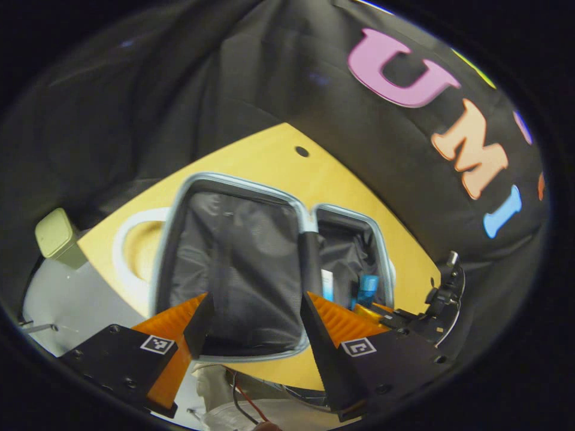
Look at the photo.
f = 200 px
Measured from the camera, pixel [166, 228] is 22 cm away.
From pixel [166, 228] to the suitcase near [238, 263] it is 12 cm.
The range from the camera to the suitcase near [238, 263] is 28 cm.
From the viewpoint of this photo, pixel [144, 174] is 65 cm away.
